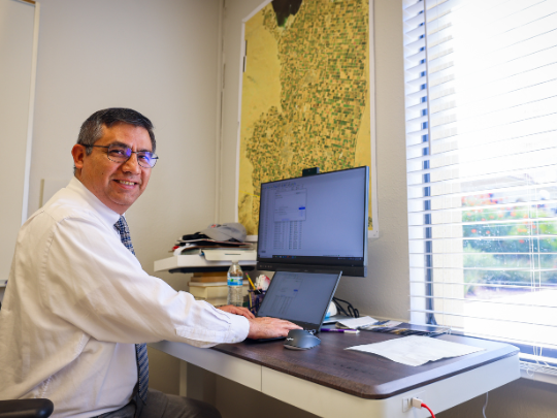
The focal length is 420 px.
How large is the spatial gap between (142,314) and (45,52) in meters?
1.76

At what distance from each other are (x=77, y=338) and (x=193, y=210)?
160 centimetres

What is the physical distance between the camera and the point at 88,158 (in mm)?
1341

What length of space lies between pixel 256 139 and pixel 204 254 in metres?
0.80

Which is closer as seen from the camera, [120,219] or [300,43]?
[120,219]

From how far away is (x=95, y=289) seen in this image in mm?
1069

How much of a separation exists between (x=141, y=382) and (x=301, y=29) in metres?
1.78

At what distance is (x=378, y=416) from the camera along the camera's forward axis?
2.63ft

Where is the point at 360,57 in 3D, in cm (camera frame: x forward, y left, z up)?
(185, -36, 67)

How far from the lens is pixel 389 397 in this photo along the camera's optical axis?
2.68 ft

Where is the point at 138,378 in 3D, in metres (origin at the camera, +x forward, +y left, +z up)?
(1.29, 0.42, -0.51)

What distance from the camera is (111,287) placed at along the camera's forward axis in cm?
108

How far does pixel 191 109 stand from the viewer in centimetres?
269

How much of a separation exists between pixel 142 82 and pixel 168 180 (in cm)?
59

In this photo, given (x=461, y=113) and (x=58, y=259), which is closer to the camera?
(x=58, y=259)

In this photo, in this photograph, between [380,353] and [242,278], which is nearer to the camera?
[380,353]

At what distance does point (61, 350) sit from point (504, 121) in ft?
4.95

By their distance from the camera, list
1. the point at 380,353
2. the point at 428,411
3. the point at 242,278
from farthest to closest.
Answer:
the point at 242,278 > the point at 380,353 > the point at 428,411

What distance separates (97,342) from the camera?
1.12 metres

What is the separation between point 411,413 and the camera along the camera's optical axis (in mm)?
855

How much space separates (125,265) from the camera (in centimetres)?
111

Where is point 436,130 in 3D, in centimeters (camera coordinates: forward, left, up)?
(161, -61, 30)

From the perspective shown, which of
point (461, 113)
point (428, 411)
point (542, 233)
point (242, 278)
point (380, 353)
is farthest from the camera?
point (242, 278)
